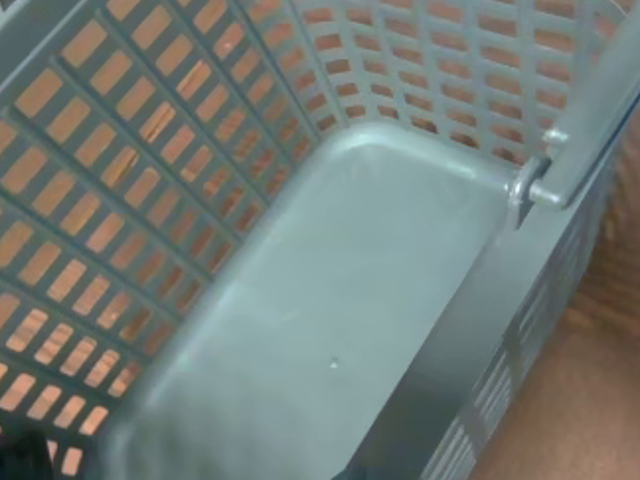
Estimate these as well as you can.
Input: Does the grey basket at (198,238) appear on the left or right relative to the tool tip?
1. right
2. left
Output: 2
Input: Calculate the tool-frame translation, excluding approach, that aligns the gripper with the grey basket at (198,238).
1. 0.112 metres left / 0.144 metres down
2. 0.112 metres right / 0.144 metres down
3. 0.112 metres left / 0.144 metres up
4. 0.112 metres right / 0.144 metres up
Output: 1
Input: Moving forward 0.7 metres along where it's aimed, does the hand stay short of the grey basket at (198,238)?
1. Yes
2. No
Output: 2
